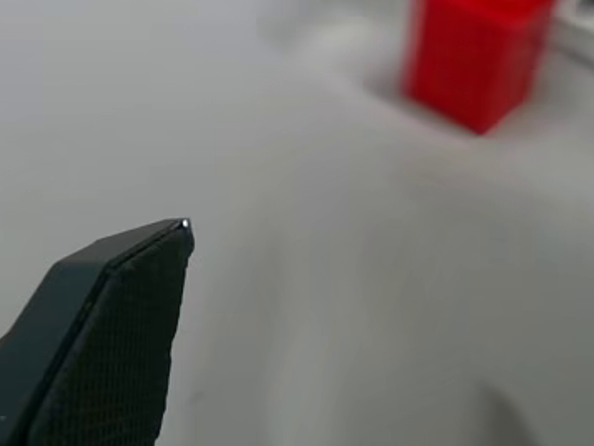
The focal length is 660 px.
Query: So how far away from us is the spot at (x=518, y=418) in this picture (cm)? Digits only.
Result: 12.8
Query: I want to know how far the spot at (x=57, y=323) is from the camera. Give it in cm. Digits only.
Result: 6.9
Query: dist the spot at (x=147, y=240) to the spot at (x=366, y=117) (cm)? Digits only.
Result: 11.9
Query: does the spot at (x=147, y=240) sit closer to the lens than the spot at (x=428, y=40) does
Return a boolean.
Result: True
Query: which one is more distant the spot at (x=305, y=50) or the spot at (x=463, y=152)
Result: spot at (x=305, y=50)
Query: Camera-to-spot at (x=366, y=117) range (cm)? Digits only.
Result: 19.7
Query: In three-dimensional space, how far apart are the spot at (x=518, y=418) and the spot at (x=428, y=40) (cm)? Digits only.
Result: 10.8
